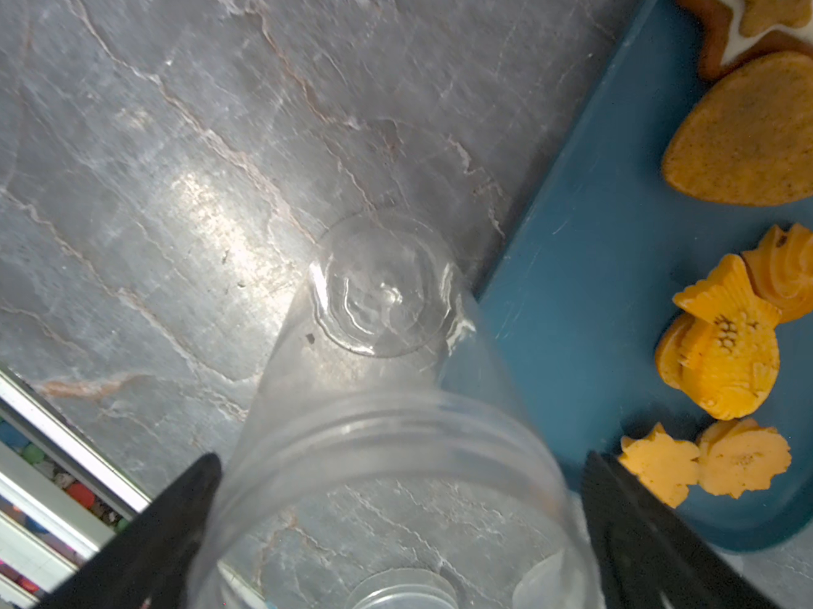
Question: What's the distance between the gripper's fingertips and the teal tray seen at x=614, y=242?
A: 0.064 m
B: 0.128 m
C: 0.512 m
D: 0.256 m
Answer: B

